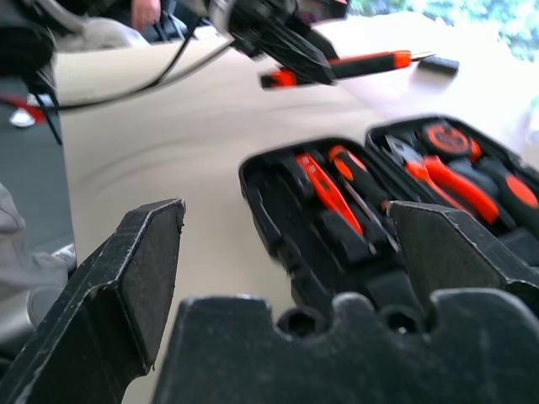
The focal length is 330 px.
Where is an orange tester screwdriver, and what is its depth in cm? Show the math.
Pixel: (328, 193)
Edge pixels: (321, 201), (338, 189)
Size in the image = √((338 - 321)² + (201 - 189)²) = 21 px
True size ≈ 2.0 cm
Distance from the camera = focal length · true size / size in the image = 330 · 2.0 / 21 = 31.4 cm
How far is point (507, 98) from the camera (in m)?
0.46
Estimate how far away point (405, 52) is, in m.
0.27
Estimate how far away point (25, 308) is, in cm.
34.5
